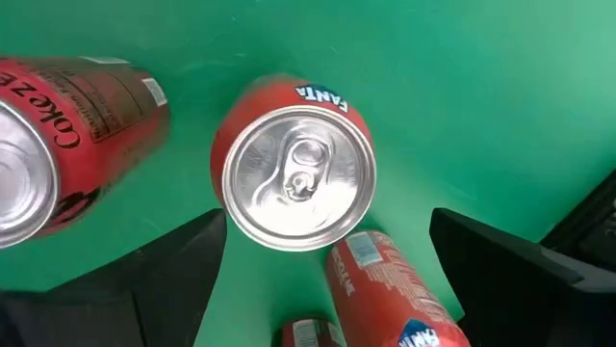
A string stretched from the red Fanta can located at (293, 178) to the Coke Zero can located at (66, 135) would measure 7.5 centimeters.
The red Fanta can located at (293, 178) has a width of 6.3 centimeters.
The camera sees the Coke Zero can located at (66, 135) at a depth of 10.1 centimeters.
